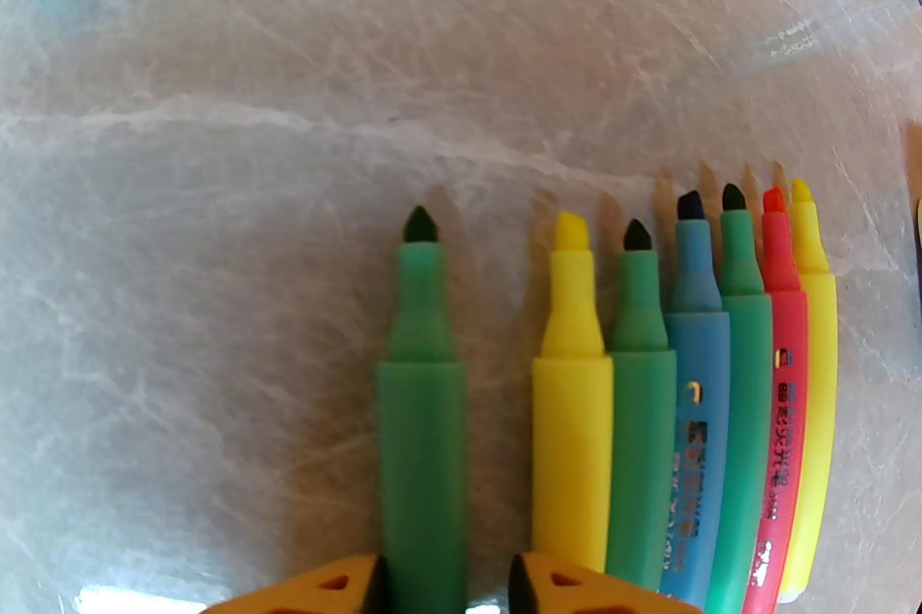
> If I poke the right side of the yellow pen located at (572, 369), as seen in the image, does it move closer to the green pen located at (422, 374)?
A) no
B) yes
B)
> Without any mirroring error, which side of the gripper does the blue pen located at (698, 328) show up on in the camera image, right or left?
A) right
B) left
A)
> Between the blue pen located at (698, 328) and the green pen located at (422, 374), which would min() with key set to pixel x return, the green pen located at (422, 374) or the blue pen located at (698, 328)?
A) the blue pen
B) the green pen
B)
